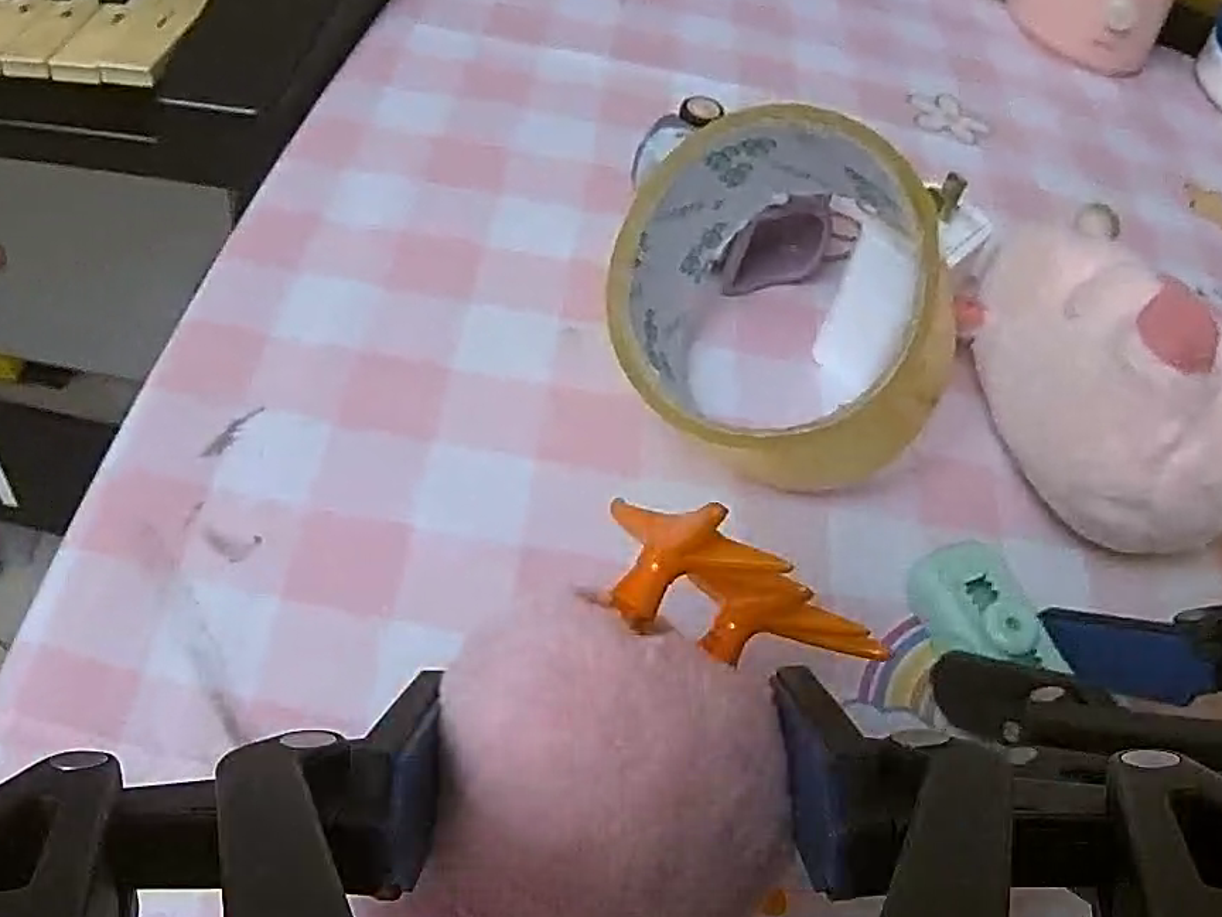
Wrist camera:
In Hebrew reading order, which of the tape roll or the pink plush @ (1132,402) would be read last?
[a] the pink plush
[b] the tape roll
b
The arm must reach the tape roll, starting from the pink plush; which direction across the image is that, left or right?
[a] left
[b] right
a
